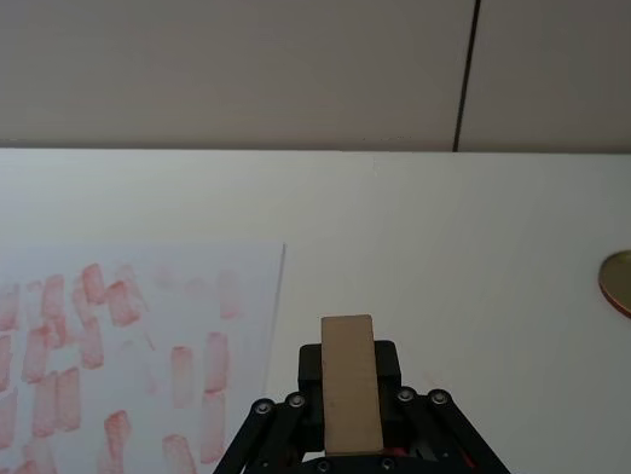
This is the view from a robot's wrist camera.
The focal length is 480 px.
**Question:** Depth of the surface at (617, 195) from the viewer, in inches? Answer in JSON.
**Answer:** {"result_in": 15.1}

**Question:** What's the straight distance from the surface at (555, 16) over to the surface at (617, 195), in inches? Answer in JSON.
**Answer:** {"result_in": 6.0}

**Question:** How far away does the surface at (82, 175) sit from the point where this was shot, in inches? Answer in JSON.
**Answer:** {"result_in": 17.0}

